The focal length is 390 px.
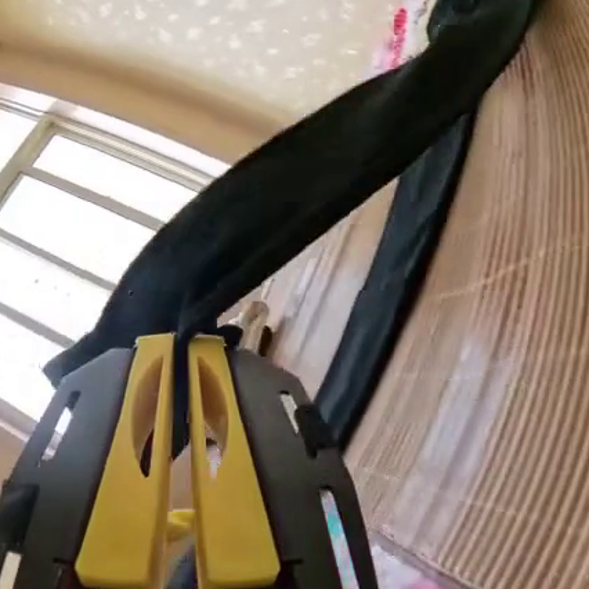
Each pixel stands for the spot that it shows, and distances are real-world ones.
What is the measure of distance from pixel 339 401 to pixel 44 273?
7.999 ft

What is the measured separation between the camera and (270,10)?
5.945 feet

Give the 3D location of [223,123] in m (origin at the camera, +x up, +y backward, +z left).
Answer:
(1.235, -2.676, 0.450)

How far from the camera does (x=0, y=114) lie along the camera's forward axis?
254.5 centimetres

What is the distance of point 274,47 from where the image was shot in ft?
6.664

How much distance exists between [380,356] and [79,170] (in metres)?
2.841

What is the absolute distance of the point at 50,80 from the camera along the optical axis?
2417 millimetres

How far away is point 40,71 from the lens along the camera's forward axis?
7.918 feet

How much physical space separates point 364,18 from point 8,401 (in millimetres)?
2969

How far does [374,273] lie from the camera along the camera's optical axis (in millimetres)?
760

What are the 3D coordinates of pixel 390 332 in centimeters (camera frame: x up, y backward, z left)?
(-5.2, -57.9, -14.3)

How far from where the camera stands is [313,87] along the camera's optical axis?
7.242 ft

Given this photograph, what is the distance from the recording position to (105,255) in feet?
8.001

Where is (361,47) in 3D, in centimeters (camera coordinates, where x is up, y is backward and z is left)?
(126.0, -186.3, -41.7)

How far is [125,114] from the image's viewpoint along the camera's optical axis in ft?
8.216
